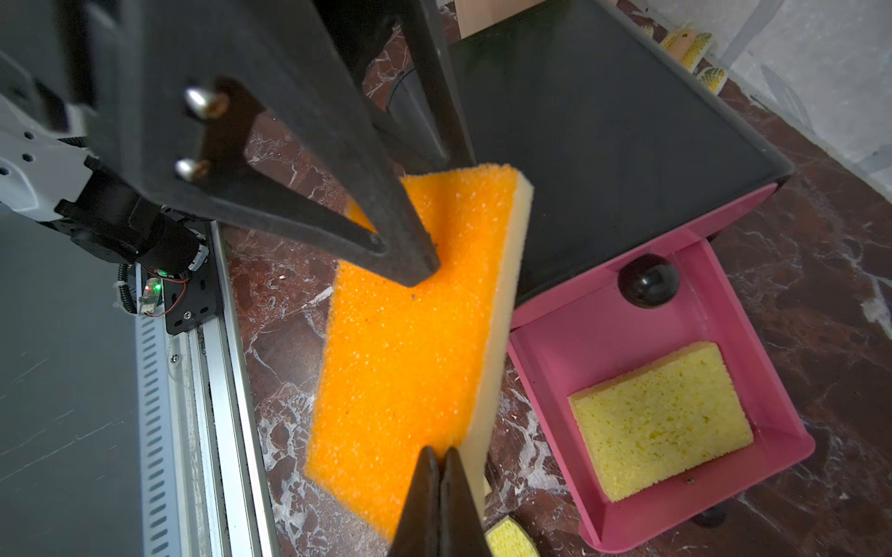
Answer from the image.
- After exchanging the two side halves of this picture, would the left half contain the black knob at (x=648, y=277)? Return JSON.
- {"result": "yes"}
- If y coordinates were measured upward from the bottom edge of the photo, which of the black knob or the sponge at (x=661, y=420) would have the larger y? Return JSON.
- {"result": "the black knob"}
